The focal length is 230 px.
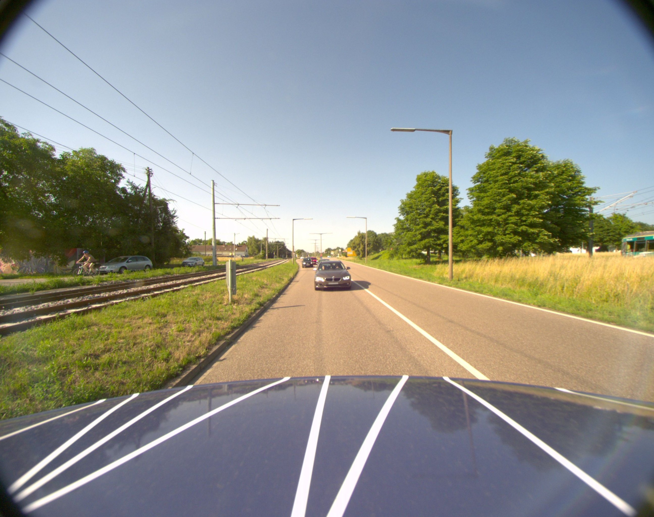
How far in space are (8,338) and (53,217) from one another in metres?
25.2

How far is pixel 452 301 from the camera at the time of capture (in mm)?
8245

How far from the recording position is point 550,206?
19096mm

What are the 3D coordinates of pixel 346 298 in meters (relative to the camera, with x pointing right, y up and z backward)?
(0.77, -1.54, -9.46)

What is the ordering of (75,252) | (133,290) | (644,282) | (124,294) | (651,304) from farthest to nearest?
1. (75,252)
2. (133,290)
3. (124,294)
4. (644,282)
5. (651,304)

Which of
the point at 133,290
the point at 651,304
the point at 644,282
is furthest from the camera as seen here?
the point at 133,290

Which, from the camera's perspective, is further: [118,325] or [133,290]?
[133,290]

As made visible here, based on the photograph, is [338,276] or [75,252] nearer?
[338,276]

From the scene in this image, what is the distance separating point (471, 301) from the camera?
26.9 ft

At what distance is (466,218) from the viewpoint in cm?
1932

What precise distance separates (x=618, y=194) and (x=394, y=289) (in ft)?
98.3

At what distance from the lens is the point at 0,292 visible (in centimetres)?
822

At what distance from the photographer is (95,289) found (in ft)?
35.7

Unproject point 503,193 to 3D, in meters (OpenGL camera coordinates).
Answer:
(13.53, 5.18, -17.68)

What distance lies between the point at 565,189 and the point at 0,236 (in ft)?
153

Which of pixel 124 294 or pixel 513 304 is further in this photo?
pixel 124 294

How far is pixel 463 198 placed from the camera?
80.5 feet

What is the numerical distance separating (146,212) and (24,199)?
27.2 ft

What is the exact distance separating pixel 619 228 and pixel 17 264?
106 m

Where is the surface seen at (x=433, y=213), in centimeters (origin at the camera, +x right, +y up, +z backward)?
(1111, 499, -2431)

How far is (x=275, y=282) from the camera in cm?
1306

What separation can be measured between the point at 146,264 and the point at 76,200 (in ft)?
29.2

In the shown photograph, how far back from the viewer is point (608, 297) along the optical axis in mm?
6634
